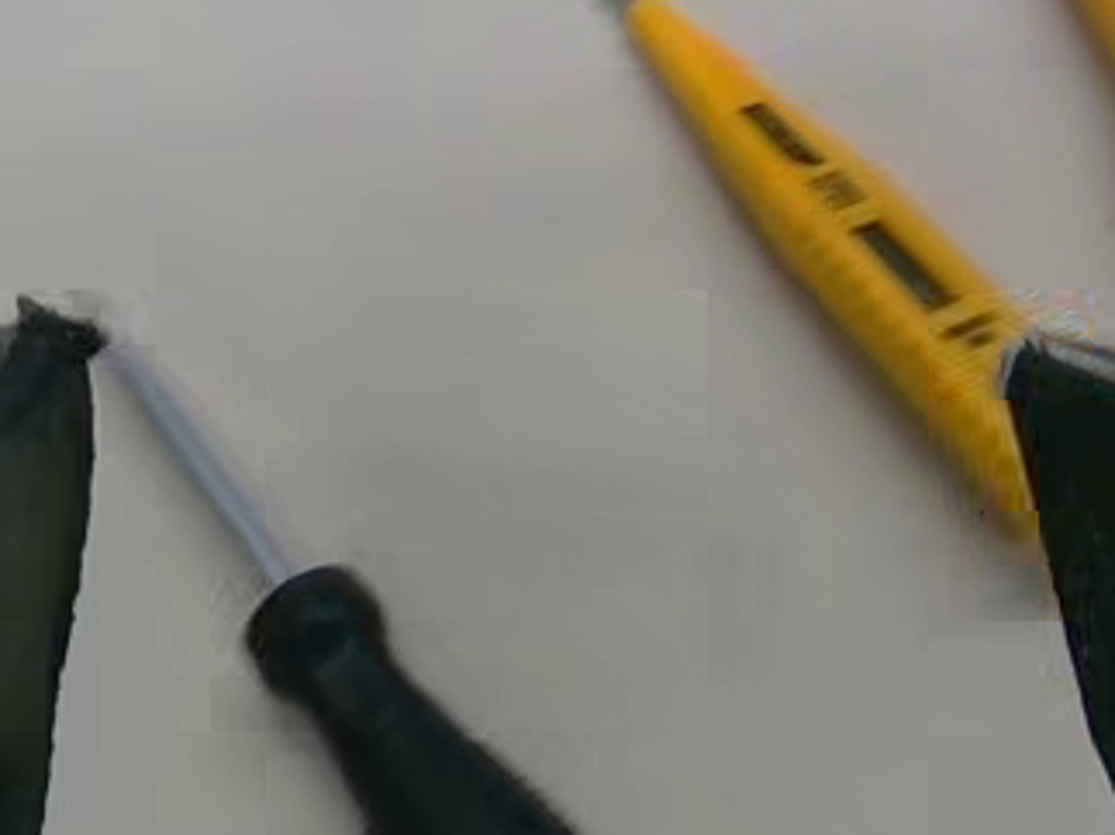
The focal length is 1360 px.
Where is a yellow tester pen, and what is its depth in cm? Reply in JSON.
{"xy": [895, 284], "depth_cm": 17.9}
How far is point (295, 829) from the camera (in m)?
0.177
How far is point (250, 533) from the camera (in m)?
0.201
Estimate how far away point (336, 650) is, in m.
0.180
